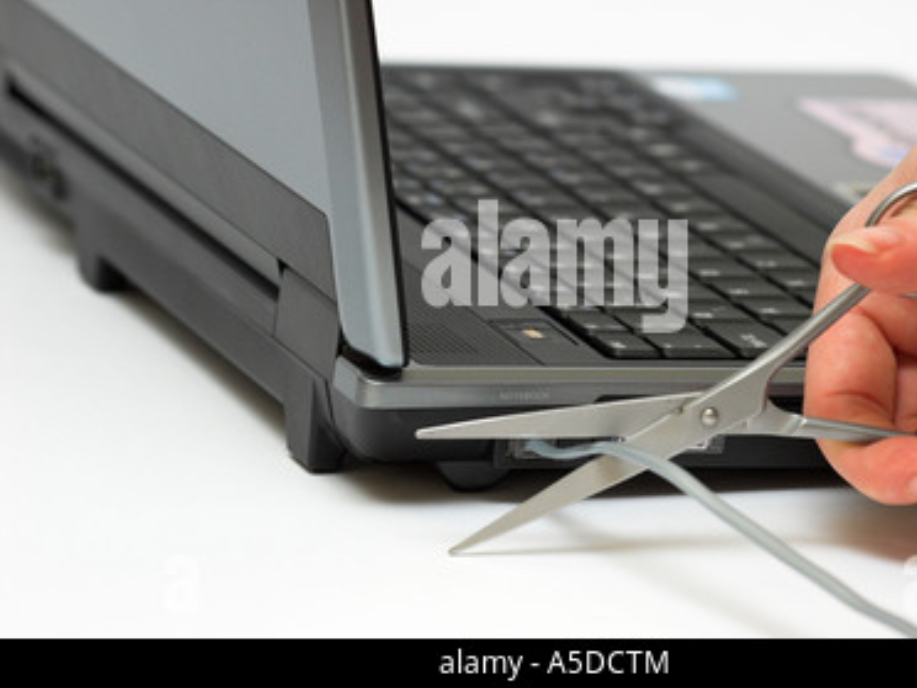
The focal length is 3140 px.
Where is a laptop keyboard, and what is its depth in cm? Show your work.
Location: (602, 183)
Edges: (385, 75), (799, 321)
Size in the image = sqrt((799 - 385)^2 + (321 - 75)^2) = 482 px
Physical size ≈ 14.1 cm
Distance from the camera = focal length * physical size / size in the image = 3140 * 14.1 / 482 = 91.9 cm
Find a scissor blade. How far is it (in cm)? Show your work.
Location: (565, 420)
Edges: (417, 435), (696, 395)
Size in the image = sqrt((696 - 417)^2 + (435 - 395)^2) = 282 px
Physical size ≈ 6.3 cm
Distance from the camera = focal length * physical size / size in the image = 3140 * 6.3 / 282 = 70.1 cm
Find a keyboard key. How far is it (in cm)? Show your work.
Location: (688, 344)
Edges: (644, 336), (730, 351)
Size in the image = sqrt((730 - 644)^2 + (351 - 336)^2) = 87 px
Physical size ≈ 2.1 cm
Distance from the camera = focal length * physical size / size in the image = 3140 * 2.1 / 87 = 75.8 cm
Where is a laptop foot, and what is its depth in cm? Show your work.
Location: (469, 474)
Edges: (437, 469), (504, 477)
Size in the image = sqrt((504 - 437)^2 + (477 - 469)^2) = 67 px
Physical size ≈ 1.6 cm
Distance from the camera = focal length * physical size / size in the image = 3140 * 1.6 / 67 = 75.0 cm
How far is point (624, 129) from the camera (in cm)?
99.3
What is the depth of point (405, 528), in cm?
72.4
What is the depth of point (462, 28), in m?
1.25
